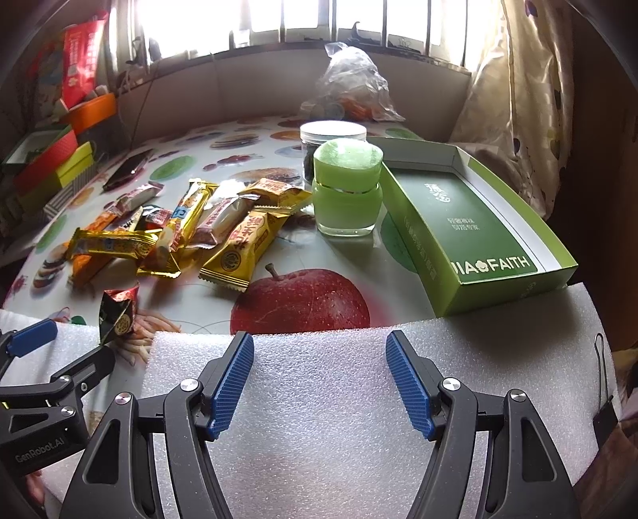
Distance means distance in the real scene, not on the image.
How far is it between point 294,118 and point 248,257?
0.515 m

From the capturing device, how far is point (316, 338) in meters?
0.125

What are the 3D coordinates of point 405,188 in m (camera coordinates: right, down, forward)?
(0.096, -0.092, 0.247)

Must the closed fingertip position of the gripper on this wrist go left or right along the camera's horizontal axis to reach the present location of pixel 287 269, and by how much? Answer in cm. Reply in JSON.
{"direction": "left", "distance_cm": 2.2}

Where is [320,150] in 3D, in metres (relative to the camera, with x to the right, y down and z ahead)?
(0.002, -0.087, 0.162)

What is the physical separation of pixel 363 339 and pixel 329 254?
75 millimetres

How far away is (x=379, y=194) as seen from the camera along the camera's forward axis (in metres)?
0.171

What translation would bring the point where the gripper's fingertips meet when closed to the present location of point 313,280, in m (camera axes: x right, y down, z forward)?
(-0.004, -0.031, 0.033)

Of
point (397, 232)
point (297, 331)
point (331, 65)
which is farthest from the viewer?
point (331, 65)

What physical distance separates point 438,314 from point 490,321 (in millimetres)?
39

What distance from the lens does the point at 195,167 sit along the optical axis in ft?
1.021

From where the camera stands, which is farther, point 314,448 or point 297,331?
point 297,331

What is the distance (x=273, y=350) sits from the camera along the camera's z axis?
0.393 ft

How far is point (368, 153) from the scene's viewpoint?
0.158 meters

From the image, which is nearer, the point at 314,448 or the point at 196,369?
the point at 314,448

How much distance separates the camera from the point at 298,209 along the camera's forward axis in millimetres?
203

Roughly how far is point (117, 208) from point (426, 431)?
0.350m

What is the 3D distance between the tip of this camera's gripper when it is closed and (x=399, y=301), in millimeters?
57

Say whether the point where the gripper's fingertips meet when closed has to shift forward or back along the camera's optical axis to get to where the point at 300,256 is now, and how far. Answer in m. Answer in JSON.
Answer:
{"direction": "forward", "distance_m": 0.048}

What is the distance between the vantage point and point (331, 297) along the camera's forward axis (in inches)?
6.00

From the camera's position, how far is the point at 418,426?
0.224ft

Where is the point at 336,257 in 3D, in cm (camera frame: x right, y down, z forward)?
(1.3, -1.0, 17.7)

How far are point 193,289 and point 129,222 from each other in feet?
0.452

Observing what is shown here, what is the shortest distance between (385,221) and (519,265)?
0.437 ft

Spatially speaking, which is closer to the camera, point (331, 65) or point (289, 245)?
point (289, 245)

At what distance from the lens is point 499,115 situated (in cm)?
46.8

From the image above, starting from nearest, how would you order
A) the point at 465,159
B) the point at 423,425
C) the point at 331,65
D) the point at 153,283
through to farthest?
the point at 423,425
the point at 153,283
the point at 465,159
the point at 331,65
